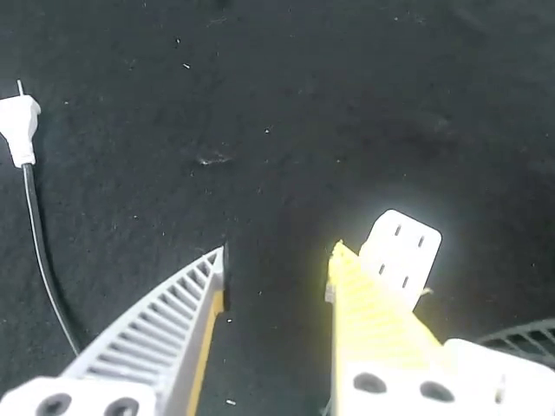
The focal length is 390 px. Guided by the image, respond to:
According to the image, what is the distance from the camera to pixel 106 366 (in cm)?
7.9

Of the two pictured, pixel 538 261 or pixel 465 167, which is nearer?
pixel 538 261

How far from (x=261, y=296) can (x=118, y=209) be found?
3.41 inches

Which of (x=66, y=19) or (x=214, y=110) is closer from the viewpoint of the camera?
(x=214, y=110)

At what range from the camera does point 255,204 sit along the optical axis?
0.21 metres

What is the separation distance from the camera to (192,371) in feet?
0.29

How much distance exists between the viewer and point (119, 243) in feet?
0.65

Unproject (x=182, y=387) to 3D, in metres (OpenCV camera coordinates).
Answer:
(-0.017, 0.038, 0.081)

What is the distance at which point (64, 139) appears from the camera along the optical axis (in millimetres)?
221

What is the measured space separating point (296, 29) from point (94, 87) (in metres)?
0.13

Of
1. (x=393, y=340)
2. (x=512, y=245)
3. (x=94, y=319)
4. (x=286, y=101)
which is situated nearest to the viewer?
(x=393, y=340)

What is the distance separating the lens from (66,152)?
0.22 meters

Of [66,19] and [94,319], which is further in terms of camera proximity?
[66,19]

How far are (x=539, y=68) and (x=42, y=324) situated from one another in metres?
0.32

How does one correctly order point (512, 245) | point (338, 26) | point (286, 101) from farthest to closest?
point (338, 26) > point (286, 101) > point (512, 245)

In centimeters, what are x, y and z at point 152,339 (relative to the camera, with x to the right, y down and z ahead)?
(-2.5, 3.0, 8.7)

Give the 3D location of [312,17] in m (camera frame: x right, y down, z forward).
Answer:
(0.030, -0.125, 0.267)

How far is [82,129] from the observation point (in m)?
0.22

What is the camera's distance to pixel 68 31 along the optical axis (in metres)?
0.26

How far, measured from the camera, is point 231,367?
178mm

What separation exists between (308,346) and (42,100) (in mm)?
202

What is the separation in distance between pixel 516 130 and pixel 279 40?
155 millimetres

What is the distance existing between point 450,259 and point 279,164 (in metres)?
0.10
